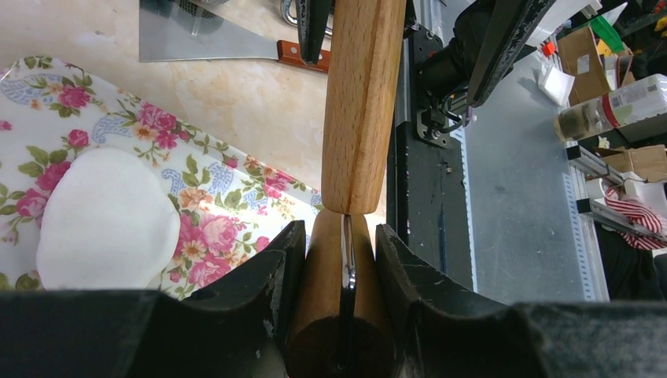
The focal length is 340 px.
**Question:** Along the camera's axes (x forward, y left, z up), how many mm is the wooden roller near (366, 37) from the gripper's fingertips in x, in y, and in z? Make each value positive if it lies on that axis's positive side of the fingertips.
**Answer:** -39, -9, 69

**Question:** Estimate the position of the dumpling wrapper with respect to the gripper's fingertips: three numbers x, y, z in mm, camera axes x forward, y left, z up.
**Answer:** 71, 150, -3

